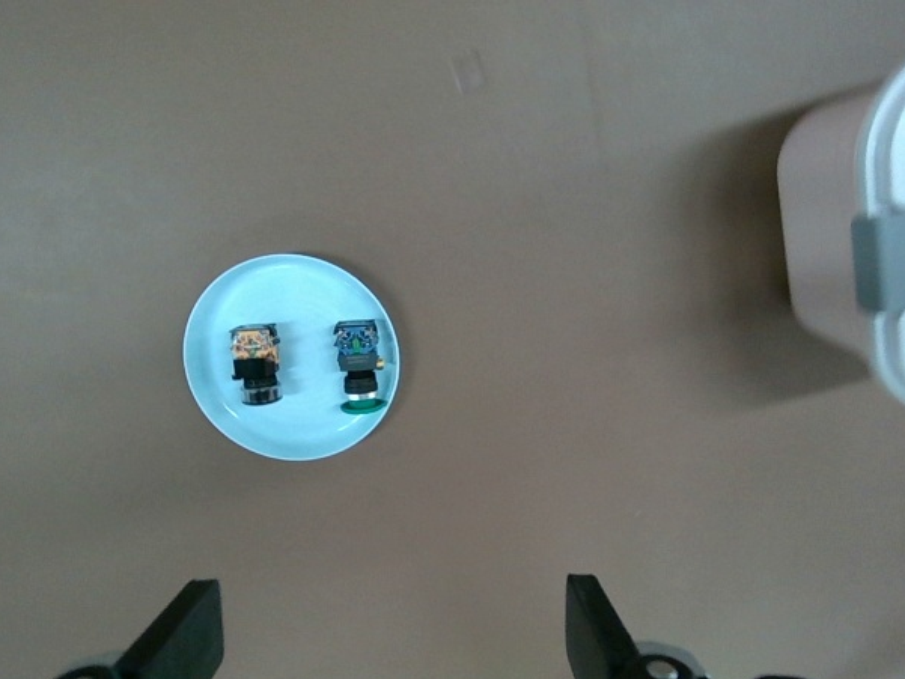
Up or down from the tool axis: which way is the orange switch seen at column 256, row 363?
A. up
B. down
A.
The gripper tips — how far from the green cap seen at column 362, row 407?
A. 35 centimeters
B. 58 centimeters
A.
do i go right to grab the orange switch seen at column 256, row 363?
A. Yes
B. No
B.
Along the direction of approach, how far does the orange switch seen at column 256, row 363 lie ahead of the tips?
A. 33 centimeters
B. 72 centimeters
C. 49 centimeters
A.
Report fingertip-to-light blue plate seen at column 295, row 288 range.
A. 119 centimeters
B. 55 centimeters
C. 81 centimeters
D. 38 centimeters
D.
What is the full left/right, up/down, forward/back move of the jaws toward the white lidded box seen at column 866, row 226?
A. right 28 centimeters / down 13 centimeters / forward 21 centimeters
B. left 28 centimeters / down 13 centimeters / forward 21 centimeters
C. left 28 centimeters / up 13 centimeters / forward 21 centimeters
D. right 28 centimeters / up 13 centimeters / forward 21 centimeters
D.
